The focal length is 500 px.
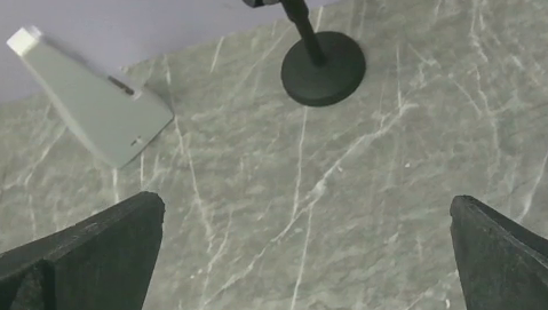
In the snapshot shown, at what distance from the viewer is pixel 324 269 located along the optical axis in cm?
52.7

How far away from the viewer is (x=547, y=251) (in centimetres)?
9.4

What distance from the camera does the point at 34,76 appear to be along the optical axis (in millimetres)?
555

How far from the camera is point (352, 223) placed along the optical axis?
539 mm

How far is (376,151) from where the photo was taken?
56.6cm

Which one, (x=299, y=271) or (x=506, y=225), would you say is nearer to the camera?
(x=506, y=225)

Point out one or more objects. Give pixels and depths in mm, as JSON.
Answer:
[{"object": "microphone stand", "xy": [320, 66], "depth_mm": 624}]

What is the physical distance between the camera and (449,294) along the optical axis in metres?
0.473

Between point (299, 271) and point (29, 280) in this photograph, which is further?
point (299, 271)

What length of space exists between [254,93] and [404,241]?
0.282 meters

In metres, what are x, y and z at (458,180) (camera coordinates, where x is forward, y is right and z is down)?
(0.518, 0.199, 0.027)

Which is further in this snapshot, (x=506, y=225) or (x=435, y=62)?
(x=435, y=62)

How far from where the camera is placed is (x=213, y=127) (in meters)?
0.662

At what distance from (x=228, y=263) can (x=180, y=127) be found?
8.17 inches

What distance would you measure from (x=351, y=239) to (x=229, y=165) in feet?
0.607

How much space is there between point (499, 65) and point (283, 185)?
0.292m

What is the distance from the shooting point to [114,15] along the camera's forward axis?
2.261 ft

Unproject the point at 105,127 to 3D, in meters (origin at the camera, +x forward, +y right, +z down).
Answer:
(0.629, -0.204, -0.034)
